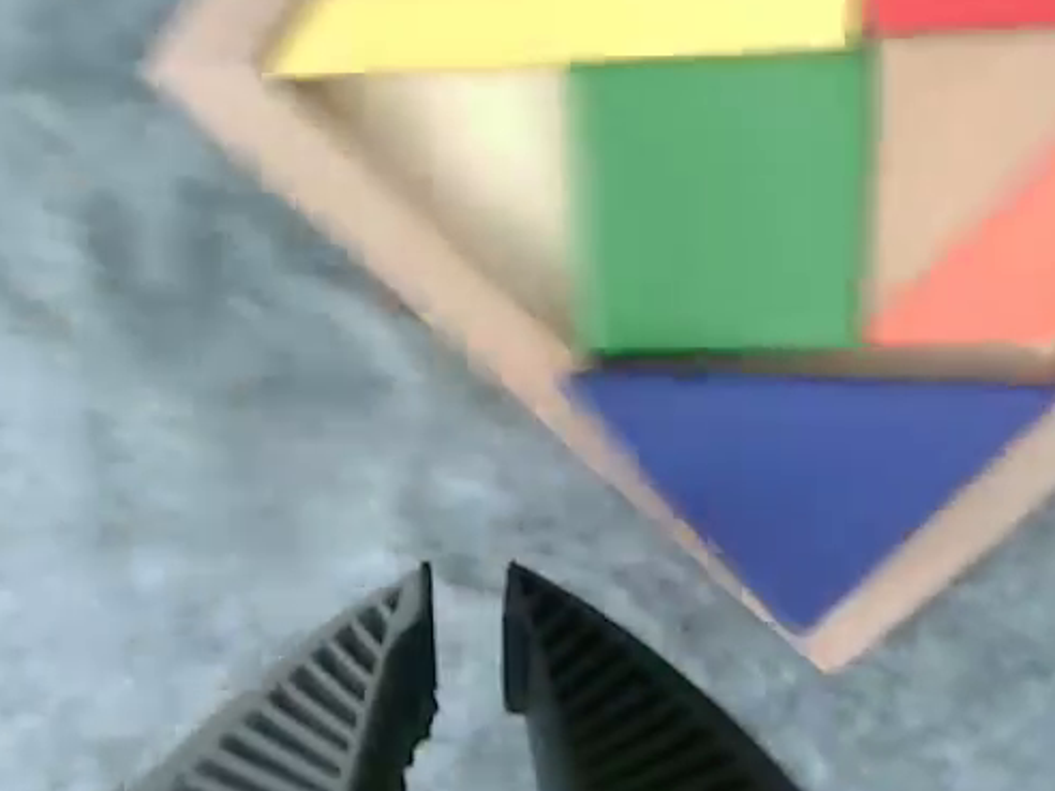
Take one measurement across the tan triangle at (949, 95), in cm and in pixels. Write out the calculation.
Physical span: about 2.3 cm
Edge pixels: (898, 39), (1028, 182)
Span in pixels = sqrt((1028 - 898)^2 + (182 - 39)^2) = 193 px
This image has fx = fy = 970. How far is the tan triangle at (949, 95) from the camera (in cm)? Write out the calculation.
Depth = focal length * physical span / span in pixels = 970 * 2.3 / 193 = 11.6 cm
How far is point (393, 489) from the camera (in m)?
0.137
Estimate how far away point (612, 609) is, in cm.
14.2
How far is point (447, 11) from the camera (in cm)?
10.8
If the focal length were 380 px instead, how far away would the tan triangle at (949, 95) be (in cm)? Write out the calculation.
Depth = focal length * physical span / span in pixels = 380 * 2.3 / 193 = 4.5 cm
